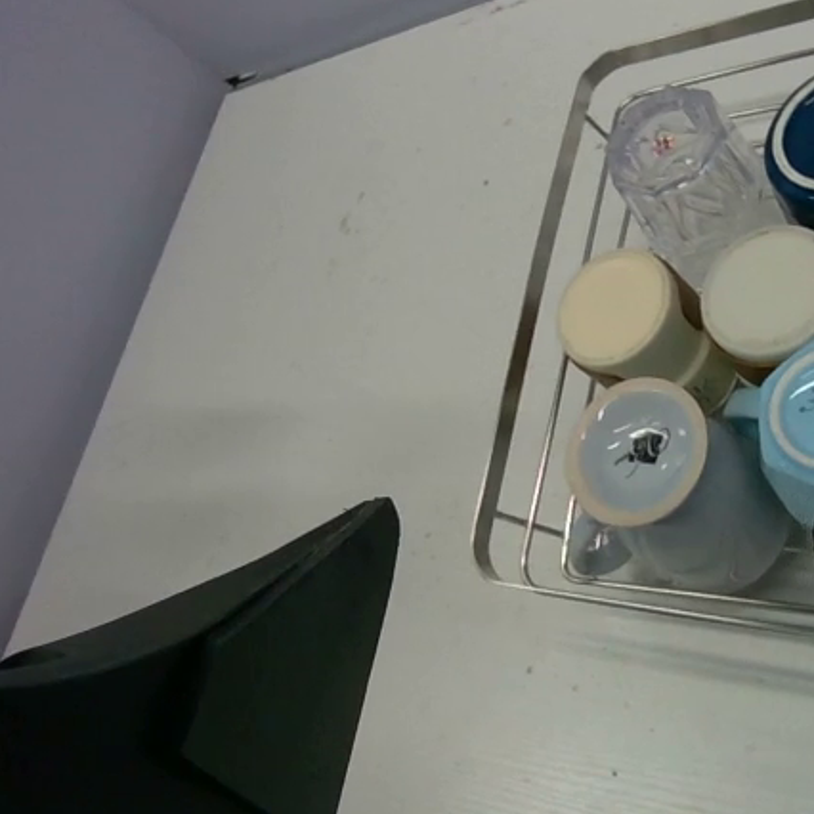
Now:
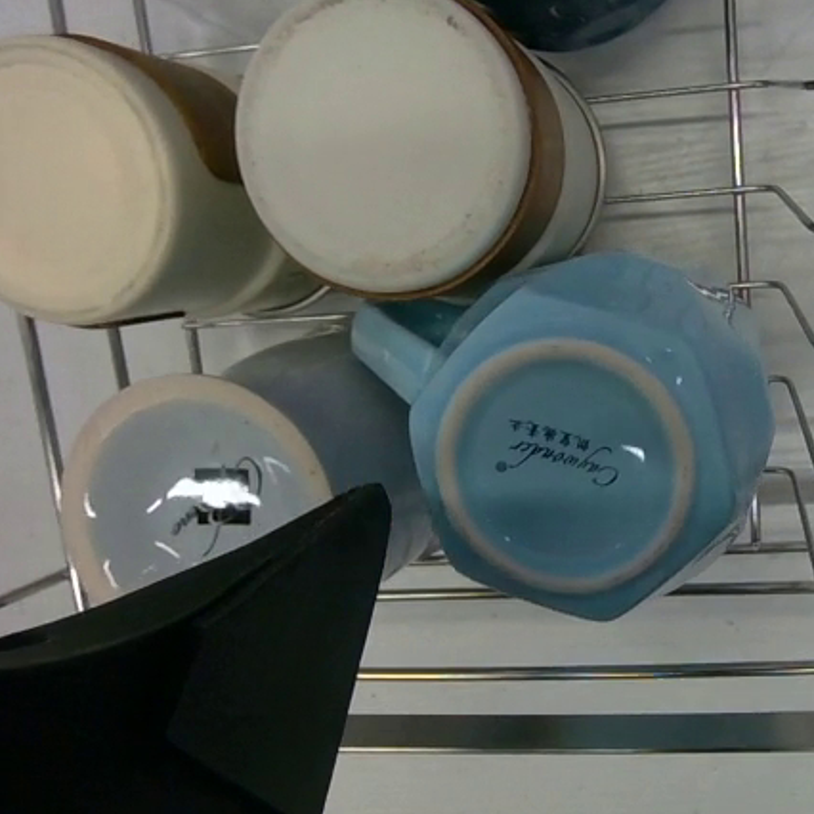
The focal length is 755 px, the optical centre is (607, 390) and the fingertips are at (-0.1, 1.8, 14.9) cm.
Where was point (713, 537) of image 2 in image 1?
out of view
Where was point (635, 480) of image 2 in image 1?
out of view
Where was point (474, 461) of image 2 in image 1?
[789, 406]
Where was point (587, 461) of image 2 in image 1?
out of view
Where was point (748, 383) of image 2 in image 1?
out of view
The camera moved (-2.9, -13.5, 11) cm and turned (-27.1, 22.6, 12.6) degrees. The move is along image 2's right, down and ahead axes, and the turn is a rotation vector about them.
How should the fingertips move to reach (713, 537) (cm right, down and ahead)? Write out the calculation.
Same point in image 1: out of view, so can't triangulate
Estimated depth ≈ 13.3 cm
Right of the camera = (x - centre x) * depth / focal length = (713 - 607) * 13.3 / 755 = 1.9 cm
Down from the camera = (y - centre y) * depth / focal length = (537 - 390) * 13.3 / 755 = 2.6 cm
Offset = (right, down, depth) - fingertips = (1.9, 2.6, 13.3) - (-0.1, 1.8, 14.9) = (2.0, 0.8, -1.6) cm
Between the fingers? maybe
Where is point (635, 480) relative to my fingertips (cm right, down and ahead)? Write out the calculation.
Same point in image 1: out of view, so can't triangulate
Estimated depth ≈ 13.0 cm
Right of the camera = (x - centre x) * depth / focal length = (635 - 607) * 13.0 / 755 = 0.5 cm
Down from the camera = (y - centre y) * depth / focal length = (480 - 390) * 13.0 / 755 = 1.5 cm
Offset = (right, down, depth) - fingertips = (0.5, 1.5, 13.0) - (-0.1, 1.8, 14.9) = (0.6, -0.3, -1.9) cm
Between the fingers? maybe
